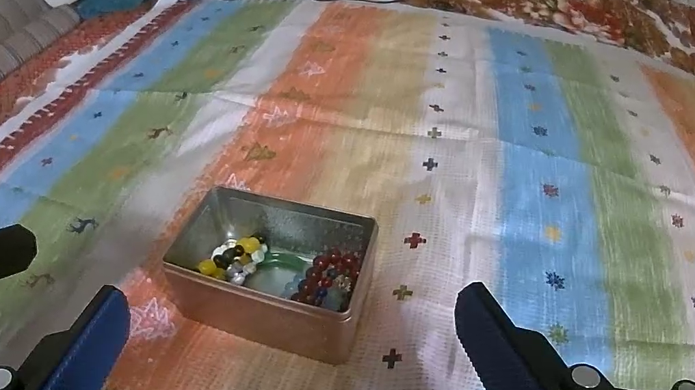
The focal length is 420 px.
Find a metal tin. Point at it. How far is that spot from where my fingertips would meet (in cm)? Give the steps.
Where the fingertips would meet: pixel (302, 294), depth ≈ 12.9 cm
Metal tin: pixel (302, 229), depth ≈ 34.2 cm
Ahead = object depth - fingertip depth = 34.2 - 12.9 = 21.3 cm
Right of the fingertips ≈ 0.1 cm
Down from the fingertips ≈ 0.5 cm
Distance = sqrt(ahead^2 + right^2 + down^2) = sqrt(21.3^2 + 0.1^2 + 0.5^2) = 21.3 cm
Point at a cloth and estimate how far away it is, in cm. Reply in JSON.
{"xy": [621, 208], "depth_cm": 37.1}
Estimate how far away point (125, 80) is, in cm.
62.9
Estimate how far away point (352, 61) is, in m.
0.619
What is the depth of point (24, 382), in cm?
6.5
